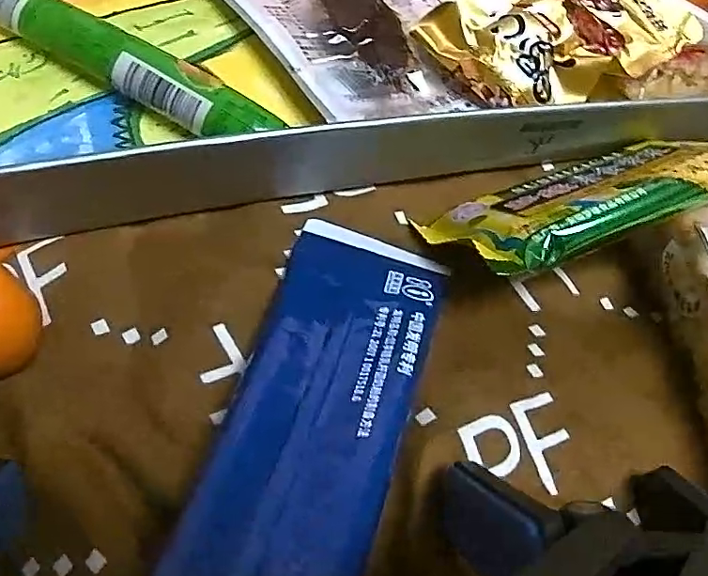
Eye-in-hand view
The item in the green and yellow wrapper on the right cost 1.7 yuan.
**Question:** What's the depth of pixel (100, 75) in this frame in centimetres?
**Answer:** about 19.8 centimetres

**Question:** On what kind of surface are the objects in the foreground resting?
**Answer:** A brown cloth with white lettering

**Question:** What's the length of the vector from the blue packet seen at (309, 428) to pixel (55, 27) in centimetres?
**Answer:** about 15.0 centimetres

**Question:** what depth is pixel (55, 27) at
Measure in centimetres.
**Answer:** about 19.7 centimetres

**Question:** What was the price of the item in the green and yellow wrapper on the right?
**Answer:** The item cost 1.7 yuan.

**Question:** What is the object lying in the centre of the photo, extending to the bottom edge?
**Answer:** A flat blue tube or packet

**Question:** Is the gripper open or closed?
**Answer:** The gripper appears to be open.

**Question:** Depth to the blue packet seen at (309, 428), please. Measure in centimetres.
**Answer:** about 14.6 centimetres

